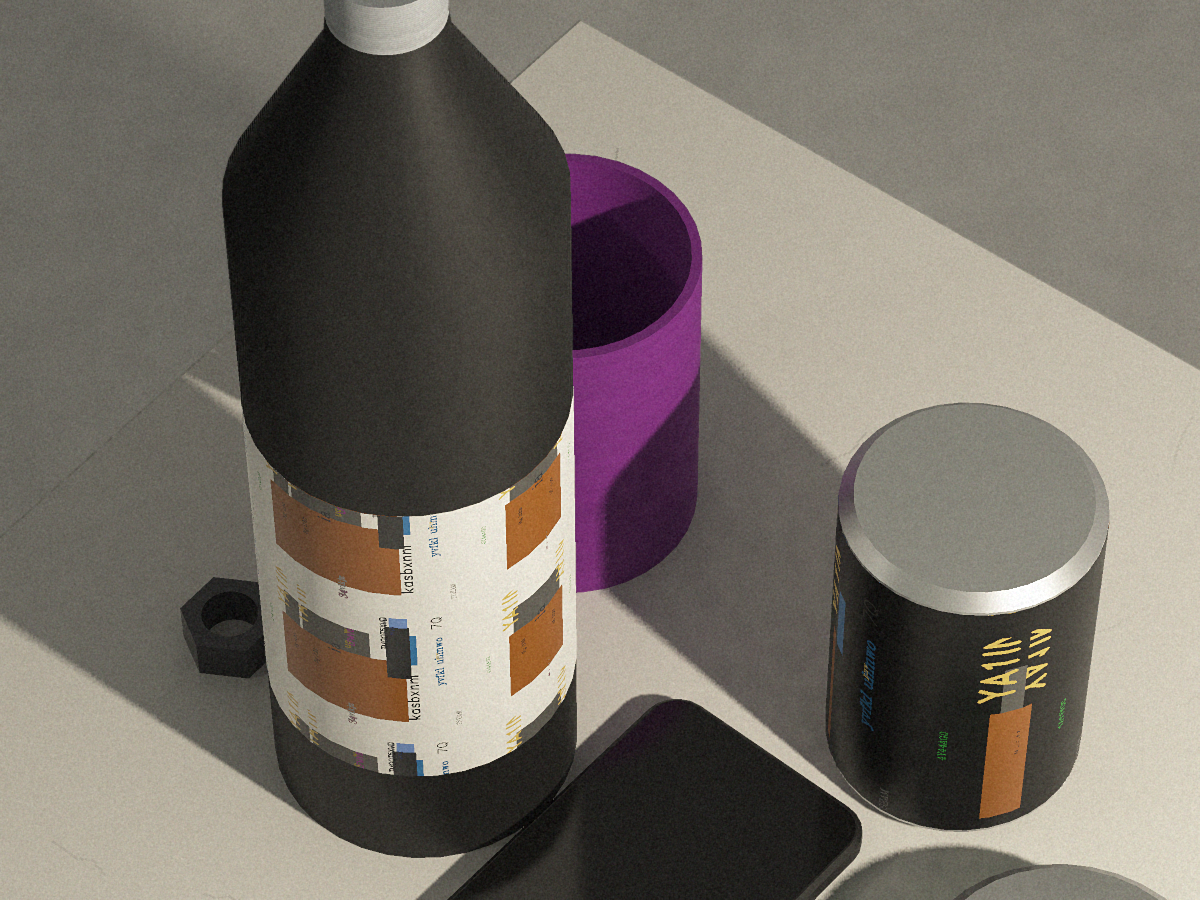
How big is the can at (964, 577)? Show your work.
Actual size ≈ 12.6 cm
Opposite edges: (931, 828), (987, 404)
Size in the image = √((987 - 931)² + (828 - 404)²) = 428 px
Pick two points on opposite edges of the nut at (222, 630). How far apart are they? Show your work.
Actual size ≈ 3.0 cm
Opposite edges: (217, 577), (227, 675)
Size in the image = √((227 - 217)² + (675 - 577)²) = 99 px
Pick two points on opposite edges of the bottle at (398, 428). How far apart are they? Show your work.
Actual size ≈ 8.6 cm
Opposite edges: (244, 431), (573, 426)
Size in the image = √((573 - 244)² + (431 - 426)²) = 329 px
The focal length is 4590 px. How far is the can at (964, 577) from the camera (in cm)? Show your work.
Depth = focal length × actual size / size in the image = 4590 × 12.6 / 428 = 135.1 cm
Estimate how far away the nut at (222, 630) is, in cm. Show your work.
Depth = focal length × actual size / size in the image = 4590 × 3.0 / 99 = 139.1 cm
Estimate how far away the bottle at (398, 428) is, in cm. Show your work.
Depth = focal length × actual size / size in the image = 4590 × 8.6 / 329 = 120.0 cm
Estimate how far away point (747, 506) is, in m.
1.389
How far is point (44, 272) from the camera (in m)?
2.520
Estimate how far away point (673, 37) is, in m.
2.634
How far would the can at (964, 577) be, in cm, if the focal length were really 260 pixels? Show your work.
Depth = focal length × actual size / size in the image = 260 × 12.6 / 428 = 7.7 cm
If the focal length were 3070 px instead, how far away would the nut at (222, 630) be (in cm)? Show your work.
Depth = focal length × actual size / size in the image = 3070 × 3.0 / 99 = 93.0 cm
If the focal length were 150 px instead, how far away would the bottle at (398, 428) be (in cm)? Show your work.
Depth = focal length × actual size / size in the image = 150 × 8.6 / 329 = 3.9 cm
